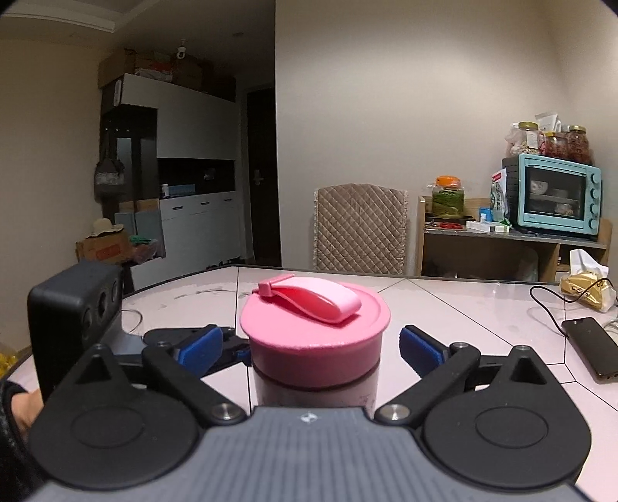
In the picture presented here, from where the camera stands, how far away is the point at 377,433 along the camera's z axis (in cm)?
4.6

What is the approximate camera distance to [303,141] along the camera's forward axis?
138.5cm

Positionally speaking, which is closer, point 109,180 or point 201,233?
point 109,180

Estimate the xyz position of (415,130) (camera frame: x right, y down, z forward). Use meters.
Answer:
(0.492, -0.606, 1.180)

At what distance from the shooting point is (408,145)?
3.973ft

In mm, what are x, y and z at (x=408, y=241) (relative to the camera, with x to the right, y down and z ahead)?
(454, -85, 1277)

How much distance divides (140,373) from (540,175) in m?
1.251

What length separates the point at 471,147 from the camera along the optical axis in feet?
3.629

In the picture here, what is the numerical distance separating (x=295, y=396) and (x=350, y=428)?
10.1cm

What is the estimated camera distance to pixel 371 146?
1.273m

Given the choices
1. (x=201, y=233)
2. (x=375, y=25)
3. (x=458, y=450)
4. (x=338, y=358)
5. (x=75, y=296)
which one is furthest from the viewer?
(x=201, y=233)

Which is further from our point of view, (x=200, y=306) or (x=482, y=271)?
(x=482, y=271)

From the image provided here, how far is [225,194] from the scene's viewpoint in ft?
9.575

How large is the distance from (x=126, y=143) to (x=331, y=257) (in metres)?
2.058

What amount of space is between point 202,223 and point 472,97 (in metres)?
2.421

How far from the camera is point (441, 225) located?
3.203 ft

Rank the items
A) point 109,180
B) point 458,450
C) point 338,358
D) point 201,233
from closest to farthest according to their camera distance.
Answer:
point 458,450
point 338,358
point 109,180
point 201,233

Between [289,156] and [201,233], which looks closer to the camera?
[289,156]

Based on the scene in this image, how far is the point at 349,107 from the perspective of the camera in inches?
49.59

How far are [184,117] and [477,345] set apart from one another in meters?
2.696

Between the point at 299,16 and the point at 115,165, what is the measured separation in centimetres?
172.1

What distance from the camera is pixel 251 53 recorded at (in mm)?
2167

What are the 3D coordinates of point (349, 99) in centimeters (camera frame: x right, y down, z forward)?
(19.5, -79.3, 124.8)
